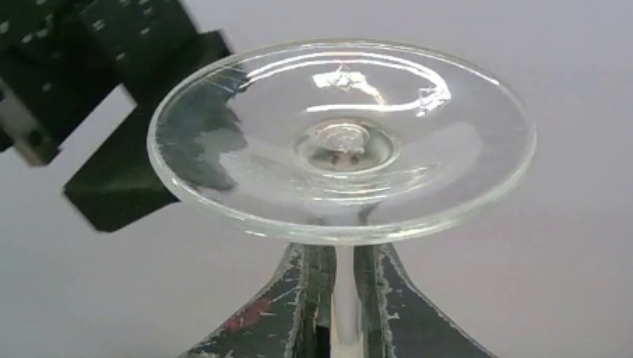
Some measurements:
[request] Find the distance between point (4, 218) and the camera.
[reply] about 65.0 centimeters
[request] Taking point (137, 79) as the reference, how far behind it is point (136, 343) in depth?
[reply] about 48.2 centimeters
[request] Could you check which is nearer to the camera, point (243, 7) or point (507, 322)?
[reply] point (243, 7)
